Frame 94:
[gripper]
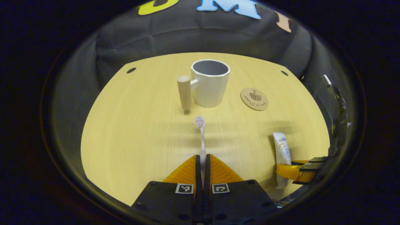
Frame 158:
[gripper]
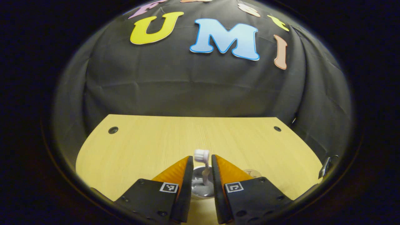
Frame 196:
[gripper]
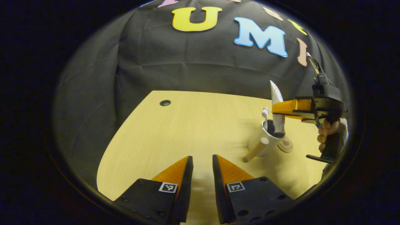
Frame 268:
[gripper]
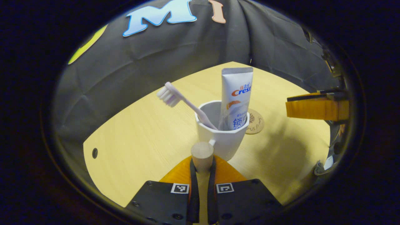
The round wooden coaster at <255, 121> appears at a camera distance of 28.9 cm.
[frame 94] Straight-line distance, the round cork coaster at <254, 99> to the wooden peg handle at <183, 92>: 21.2 cm.
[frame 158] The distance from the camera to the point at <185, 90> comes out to 57.8 cm.
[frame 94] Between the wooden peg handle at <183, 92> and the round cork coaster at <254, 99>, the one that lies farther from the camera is the round cork coaster.
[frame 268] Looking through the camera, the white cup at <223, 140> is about 13.2 cm away.
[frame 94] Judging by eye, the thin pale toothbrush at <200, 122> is 18.2 cm from the camera.
